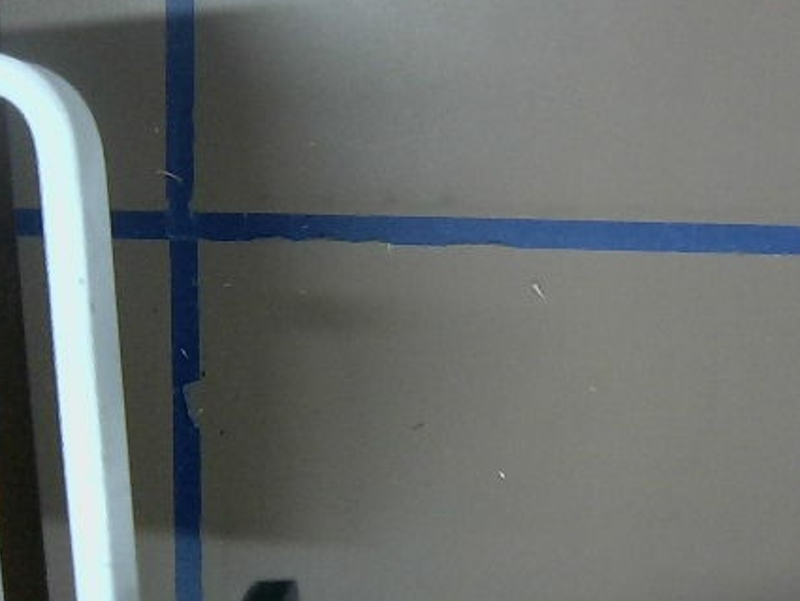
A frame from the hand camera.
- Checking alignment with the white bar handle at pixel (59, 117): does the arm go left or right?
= left
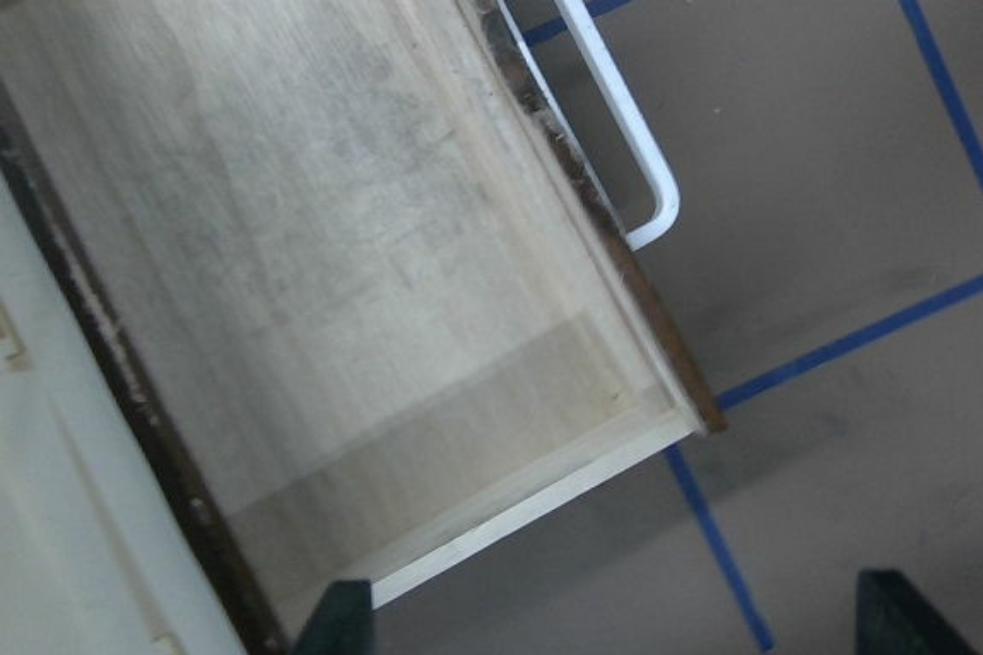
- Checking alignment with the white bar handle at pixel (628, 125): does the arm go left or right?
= right
